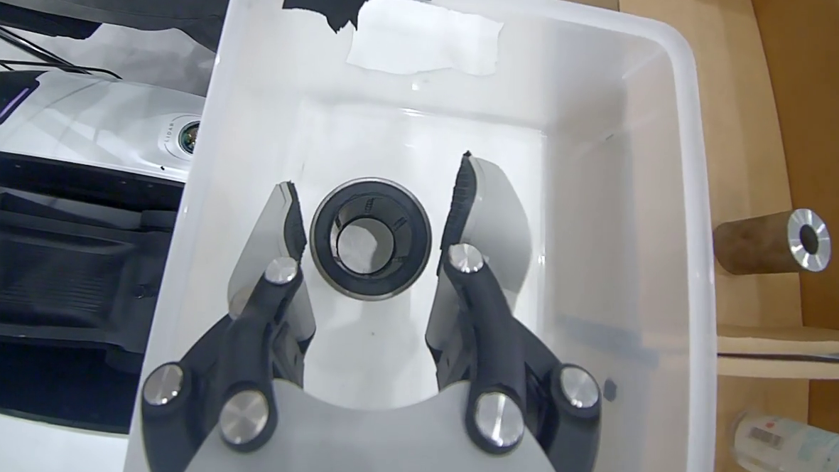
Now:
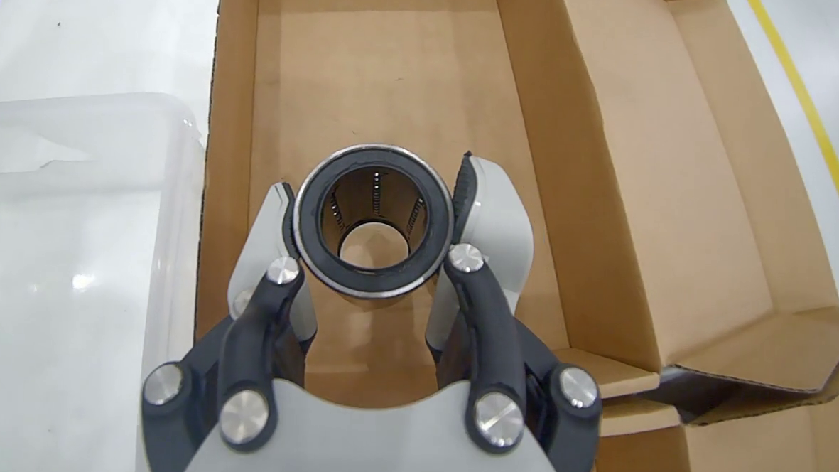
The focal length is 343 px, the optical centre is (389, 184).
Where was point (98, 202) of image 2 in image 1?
[421, 120]
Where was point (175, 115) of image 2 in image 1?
[679, 53]
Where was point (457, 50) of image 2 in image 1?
[727, 46]
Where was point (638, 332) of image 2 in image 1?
out of view
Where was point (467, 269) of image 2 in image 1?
on the gripper
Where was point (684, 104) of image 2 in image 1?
out of view
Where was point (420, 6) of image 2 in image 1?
out of view
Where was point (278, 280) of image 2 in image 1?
on the gripper
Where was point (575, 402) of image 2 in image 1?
on the gripper
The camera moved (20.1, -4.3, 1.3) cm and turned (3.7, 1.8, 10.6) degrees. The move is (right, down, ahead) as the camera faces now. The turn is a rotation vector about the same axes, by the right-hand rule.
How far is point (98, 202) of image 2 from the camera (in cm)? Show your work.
In image 1: (421, 120)
Lens distortion: too large to triangulate
Estimated depth ≈ 22.1 cm
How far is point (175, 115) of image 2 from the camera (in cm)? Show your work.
In image 1: (679, 53)
Lens distortion: too large to triangulate
Estimated depth ≈ 13.9 cm
